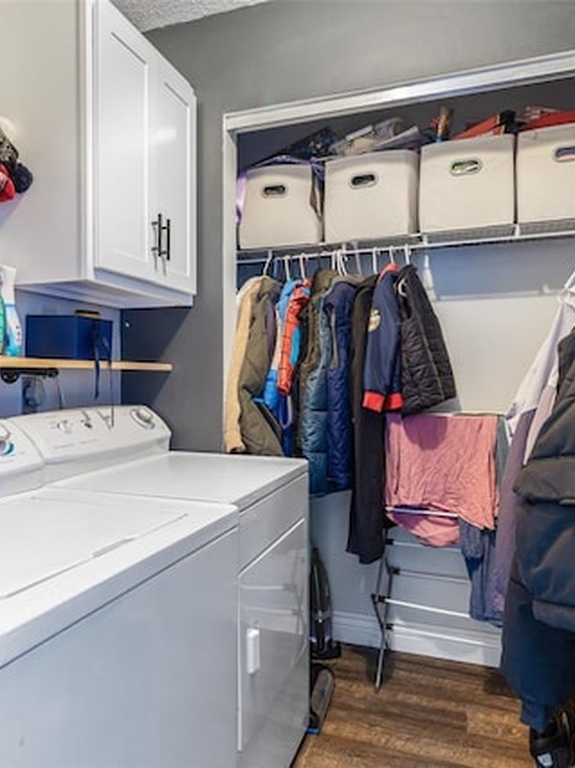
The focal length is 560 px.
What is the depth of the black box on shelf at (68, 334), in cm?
194.5
